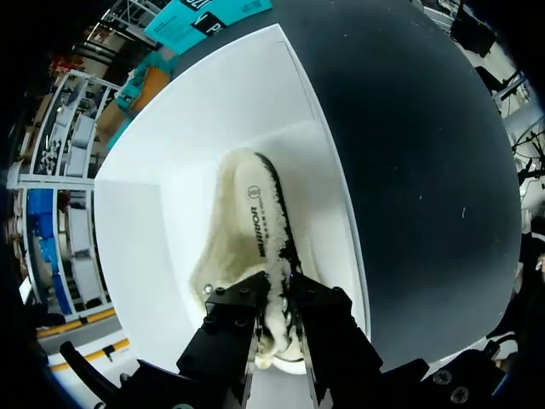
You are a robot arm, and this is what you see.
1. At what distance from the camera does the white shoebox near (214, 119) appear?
15.0 centimetres
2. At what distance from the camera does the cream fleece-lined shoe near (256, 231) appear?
13.3 centimetres
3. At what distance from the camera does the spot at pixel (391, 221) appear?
17.0 centimetres
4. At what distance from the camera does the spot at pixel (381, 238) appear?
17.4 centimetres
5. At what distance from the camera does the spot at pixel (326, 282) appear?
19.2 centimetres
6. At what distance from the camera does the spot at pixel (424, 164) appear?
15.4 centimetres
